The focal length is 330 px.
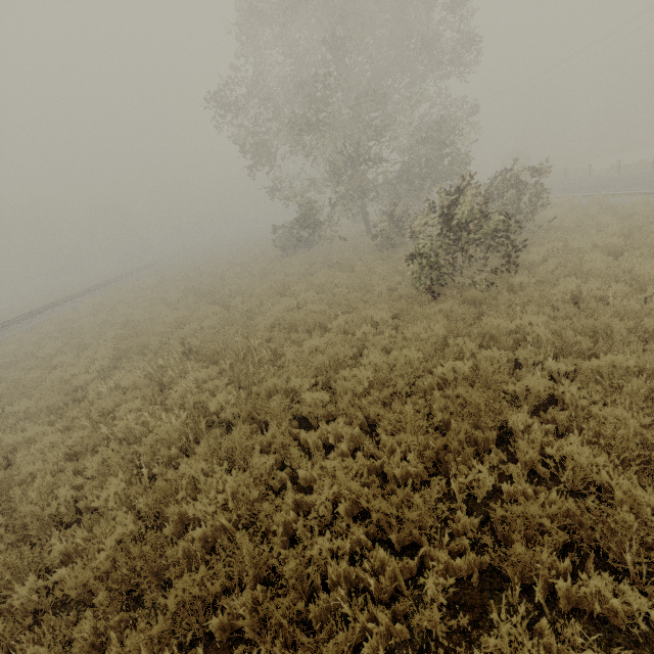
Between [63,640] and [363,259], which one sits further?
[363,259]

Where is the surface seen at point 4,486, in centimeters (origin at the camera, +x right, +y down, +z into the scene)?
(-556, 276, 564)

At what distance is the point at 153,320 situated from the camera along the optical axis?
14.5 meters

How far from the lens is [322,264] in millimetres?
17516

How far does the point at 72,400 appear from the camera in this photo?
9.02 metres

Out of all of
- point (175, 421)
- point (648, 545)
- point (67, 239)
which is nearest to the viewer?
point (648, 545)

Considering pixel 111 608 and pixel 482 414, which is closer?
pixel 111 608

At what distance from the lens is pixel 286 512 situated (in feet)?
13.3

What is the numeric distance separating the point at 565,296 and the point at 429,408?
490cm

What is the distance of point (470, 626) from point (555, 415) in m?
2.90

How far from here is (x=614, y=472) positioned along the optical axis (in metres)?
3.33

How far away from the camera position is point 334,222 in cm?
1728

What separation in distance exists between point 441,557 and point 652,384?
13.7ft

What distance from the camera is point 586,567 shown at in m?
2.99

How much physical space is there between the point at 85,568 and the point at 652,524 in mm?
6049

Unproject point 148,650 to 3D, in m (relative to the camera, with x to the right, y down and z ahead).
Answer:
(-1.62, 2.94, 2.97)

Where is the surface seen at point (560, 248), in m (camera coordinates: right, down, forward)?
(8.03, -2.69, 11.24)

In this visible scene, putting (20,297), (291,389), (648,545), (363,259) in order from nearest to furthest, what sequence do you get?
(648,545) < (291,389) < (363,259) < (20,297)

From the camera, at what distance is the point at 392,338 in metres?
7.46

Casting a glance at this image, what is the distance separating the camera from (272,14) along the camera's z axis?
1758 cm

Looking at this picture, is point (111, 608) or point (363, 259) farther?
point (363, 259)
